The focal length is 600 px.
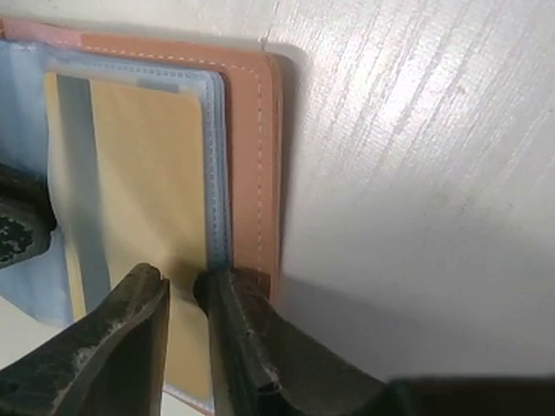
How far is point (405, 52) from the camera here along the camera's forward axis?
112 mm

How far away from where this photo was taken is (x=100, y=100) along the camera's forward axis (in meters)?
0.150

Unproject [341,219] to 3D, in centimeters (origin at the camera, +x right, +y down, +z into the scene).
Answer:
(1.3, 0.2, 13.0)

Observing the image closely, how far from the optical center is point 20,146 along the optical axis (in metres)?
0.179

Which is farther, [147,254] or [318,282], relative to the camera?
[147,254]

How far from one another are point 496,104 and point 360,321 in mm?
54

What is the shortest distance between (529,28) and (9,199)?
0.137 metres

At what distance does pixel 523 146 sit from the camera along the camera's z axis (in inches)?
4.18

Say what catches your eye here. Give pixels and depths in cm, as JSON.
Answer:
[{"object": "card", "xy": [141, 184], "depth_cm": 15.1}]

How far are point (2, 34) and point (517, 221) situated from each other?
0.487 feet

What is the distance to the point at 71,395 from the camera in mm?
66

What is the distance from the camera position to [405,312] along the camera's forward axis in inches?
5.02

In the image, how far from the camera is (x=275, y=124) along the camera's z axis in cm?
12.8

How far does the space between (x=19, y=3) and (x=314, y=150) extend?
0.105 m

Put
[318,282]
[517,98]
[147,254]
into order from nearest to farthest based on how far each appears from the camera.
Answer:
[517,98]
[318,282]
[147,254]

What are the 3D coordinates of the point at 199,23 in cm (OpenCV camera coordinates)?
(-1.8, -4.2, 13.6)

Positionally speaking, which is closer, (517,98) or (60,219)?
(517,98)

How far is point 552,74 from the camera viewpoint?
101mm
